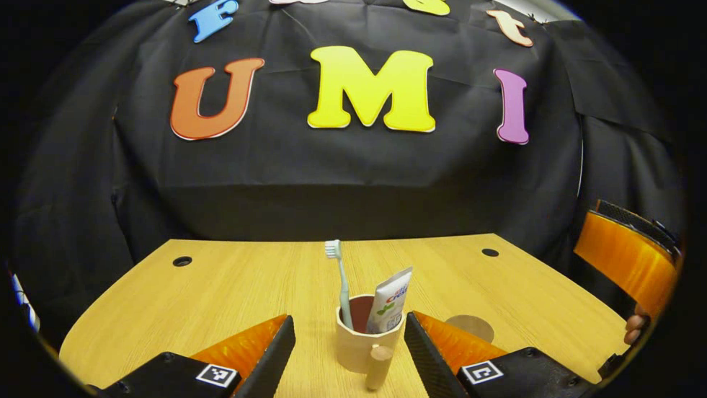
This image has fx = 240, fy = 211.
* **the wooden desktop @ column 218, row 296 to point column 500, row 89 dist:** 96 cm
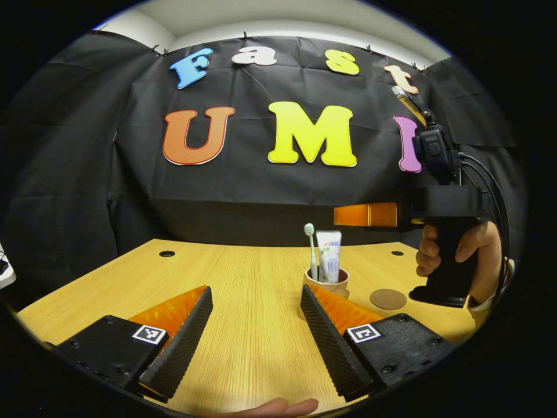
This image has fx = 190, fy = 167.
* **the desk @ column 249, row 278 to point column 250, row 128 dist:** 56 cm
